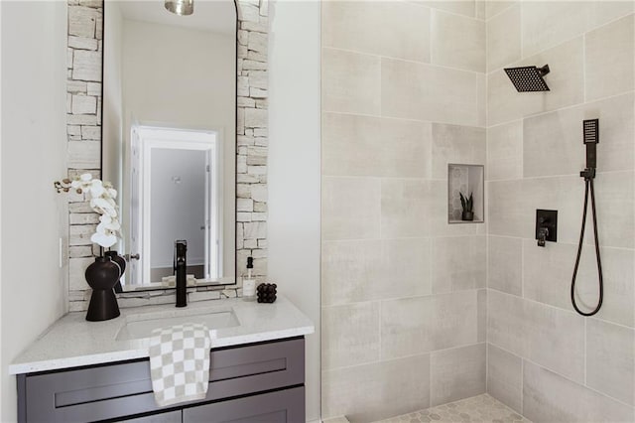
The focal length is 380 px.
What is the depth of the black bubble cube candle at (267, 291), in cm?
172.4
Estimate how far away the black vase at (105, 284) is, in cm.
148.2
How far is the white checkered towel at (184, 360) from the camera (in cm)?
122.9
